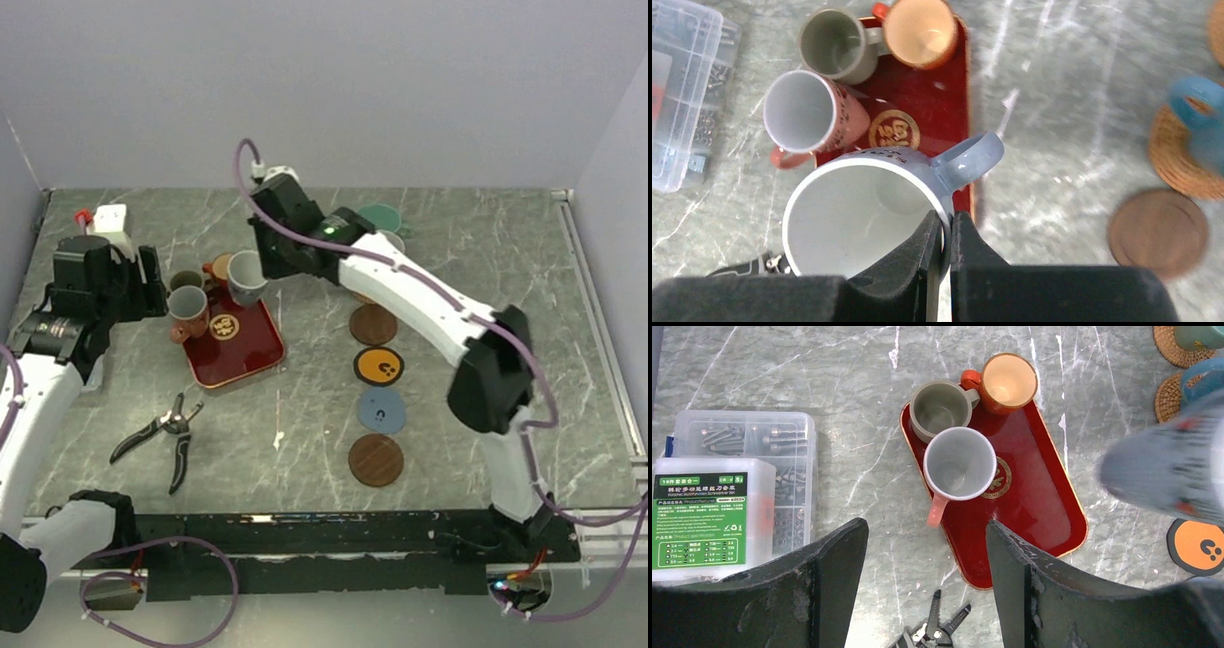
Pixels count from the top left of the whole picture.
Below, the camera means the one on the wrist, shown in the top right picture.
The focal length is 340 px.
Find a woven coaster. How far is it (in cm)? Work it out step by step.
Position in the image: (1172, 172)
Edge pixels: (1151, 127), (1215, 199)
Size in pixels = sqrt((1215 - 1151)^2 + (199 - 127)^2) = 96 px
Physical size: about 8.9 cm
Distance = focal length * physical size / size in pixels = 340 * 8.9 / 96 = 31.5 cm
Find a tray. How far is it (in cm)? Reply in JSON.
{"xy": [957, 82], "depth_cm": 34.6}
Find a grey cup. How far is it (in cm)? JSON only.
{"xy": [852, 223], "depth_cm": 17.7}
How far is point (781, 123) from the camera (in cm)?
29.7
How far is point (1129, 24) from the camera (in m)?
0.320
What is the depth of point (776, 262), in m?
0.383
